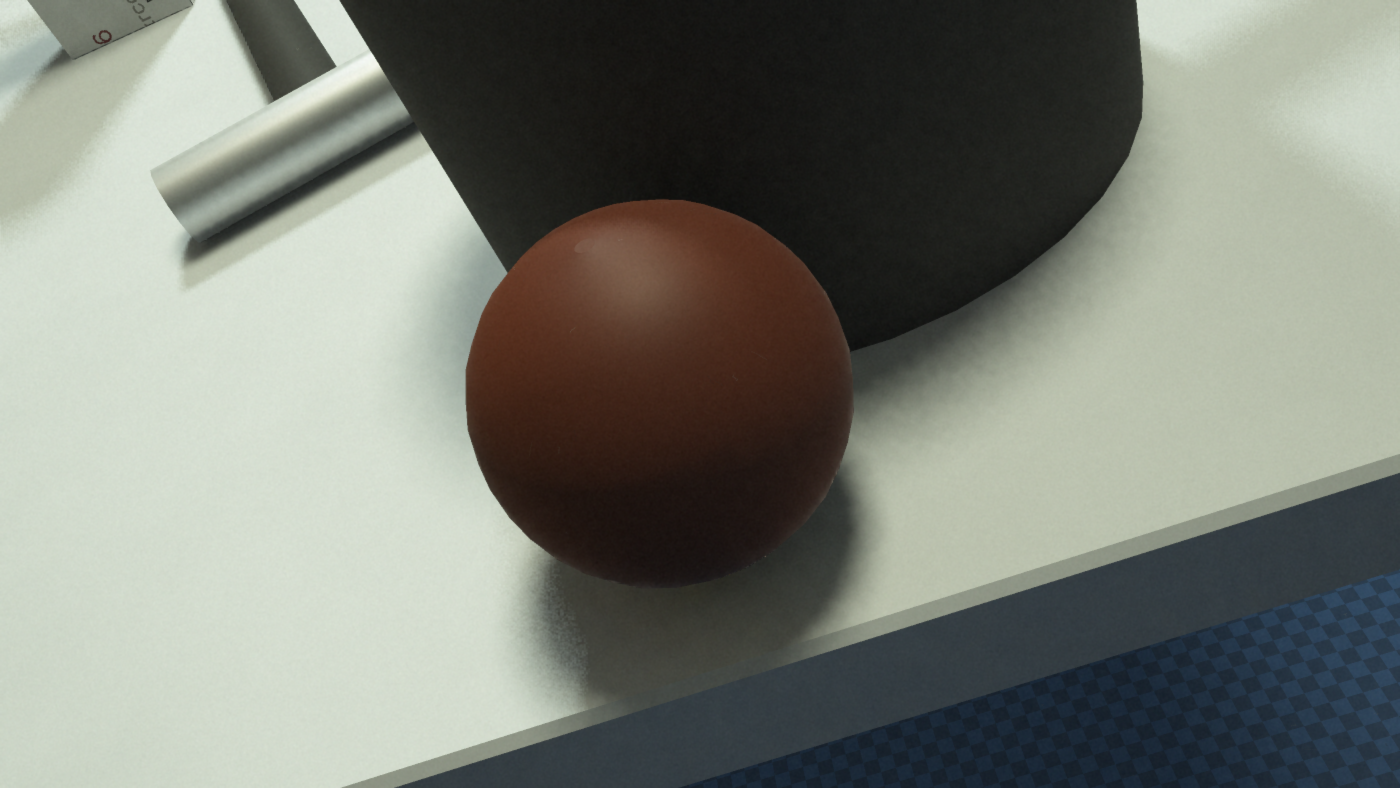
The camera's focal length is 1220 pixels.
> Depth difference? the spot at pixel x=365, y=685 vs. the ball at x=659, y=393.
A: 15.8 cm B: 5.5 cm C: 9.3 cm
B
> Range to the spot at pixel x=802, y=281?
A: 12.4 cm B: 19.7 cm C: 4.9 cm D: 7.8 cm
B
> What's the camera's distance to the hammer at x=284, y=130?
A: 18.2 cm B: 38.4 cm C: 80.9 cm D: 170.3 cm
B
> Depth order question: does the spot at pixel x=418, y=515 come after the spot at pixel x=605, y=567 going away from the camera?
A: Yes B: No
A
